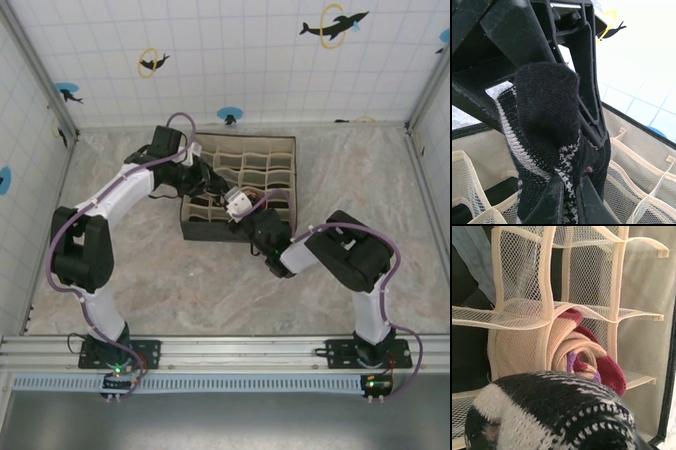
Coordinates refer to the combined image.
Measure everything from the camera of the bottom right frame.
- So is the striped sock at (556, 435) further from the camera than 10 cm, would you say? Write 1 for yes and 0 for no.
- 0
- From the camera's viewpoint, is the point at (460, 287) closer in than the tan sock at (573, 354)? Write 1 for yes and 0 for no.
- 0
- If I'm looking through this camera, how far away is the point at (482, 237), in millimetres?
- The depth is 216 mm.
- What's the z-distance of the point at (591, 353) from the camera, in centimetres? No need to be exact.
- That's 20 cm.
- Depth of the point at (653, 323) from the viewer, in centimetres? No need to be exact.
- I'd estimate 29 cm.
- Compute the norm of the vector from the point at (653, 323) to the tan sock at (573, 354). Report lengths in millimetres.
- ~143 mm
